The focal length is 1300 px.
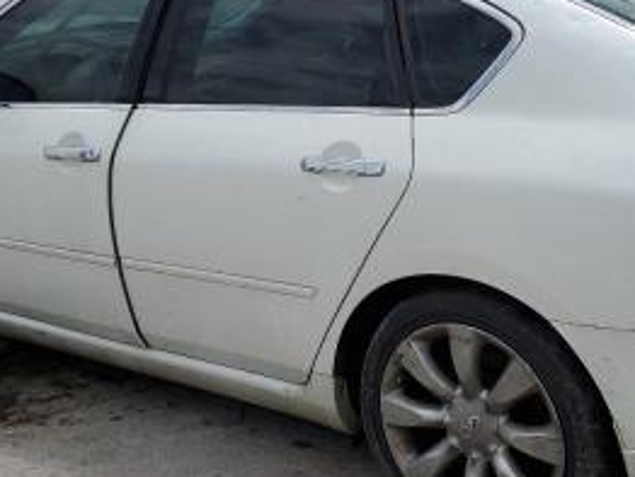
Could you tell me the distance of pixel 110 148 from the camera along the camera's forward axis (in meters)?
3.73

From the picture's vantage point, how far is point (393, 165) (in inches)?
122

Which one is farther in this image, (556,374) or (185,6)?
(185,6)

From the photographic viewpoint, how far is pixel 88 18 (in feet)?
13.1

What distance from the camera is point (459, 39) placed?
3.12 meters

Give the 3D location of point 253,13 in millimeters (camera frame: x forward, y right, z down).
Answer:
(3568, -175, -618)

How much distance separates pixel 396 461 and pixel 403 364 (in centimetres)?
28

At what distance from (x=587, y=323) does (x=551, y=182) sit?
317mm

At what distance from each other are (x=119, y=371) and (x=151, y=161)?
118cm

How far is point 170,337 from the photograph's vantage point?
375cm

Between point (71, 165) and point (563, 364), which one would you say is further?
point (71, 165)

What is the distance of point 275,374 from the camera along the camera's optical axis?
3.53 meters

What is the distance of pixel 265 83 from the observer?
137 inches

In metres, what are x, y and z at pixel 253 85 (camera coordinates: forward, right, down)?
(3.50, -0.17, -0.41)

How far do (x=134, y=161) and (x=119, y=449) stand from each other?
90 cm

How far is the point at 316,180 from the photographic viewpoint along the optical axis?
3.24 meters

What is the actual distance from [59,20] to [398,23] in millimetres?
1318

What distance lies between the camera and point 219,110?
139 inches

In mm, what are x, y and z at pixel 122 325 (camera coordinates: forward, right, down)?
(3867, -575, 258)

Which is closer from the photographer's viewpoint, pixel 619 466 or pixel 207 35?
pixel 619 466

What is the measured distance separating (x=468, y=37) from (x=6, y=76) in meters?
1.73
